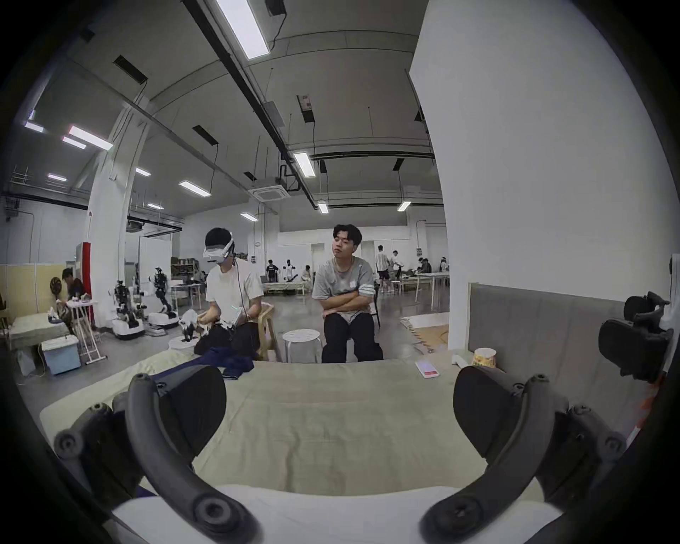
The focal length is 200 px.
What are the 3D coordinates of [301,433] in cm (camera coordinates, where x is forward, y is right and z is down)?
(47.2, -11.6, 48.2)

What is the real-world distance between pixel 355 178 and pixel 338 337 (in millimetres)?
8815

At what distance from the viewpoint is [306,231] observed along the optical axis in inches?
346.97

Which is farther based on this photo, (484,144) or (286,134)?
(286,134)

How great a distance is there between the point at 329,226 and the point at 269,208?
303.0 centimetres

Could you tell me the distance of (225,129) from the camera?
434.8 centimetres

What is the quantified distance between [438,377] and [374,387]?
28.7cm

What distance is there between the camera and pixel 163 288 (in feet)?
9.648

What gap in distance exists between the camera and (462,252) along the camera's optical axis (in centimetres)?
121.8

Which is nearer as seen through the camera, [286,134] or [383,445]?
[383,445]

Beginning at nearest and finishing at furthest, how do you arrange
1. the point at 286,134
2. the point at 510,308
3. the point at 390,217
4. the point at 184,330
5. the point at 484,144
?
1. the point at 510,308
2. the point at 484,144
3. the point at 184,330
4. the point at 286,134
5. the point at 390,217

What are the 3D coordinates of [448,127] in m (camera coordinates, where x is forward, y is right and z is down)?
(1.077, 0.785, -1.056)

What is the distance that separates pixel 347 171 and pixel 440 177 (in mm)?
7633

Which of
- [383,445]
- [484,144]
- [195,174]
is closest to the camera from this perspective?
[383,445]

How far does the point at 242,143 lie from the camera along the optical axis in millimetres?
5243

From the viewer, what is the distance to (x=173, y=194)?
7.060 metres

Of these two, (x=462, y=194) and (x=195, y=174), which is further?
(x=195, y=174)

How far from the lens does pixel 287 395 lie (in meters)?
0.680

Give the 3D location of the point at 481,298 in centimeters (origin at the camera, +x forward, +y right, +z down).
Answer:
(84.7, 71.1, 12.7)

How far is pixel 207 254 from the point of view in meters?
1.100

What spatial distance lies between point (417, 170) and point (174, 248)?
42.328ft

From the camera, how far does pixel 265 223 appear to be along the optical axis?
8832 millimetres

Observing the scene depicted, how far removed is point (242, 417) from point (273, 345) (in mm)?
949
